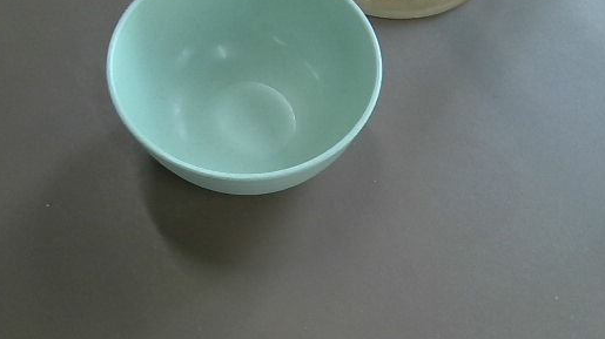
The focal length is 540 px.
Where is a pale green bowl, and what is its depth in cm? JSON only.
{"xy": [244, 67], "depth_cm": 31.3}
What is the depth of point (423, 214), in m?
0.303
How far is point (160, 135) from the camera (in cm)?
28.1
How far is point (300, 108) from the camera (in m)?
0.309
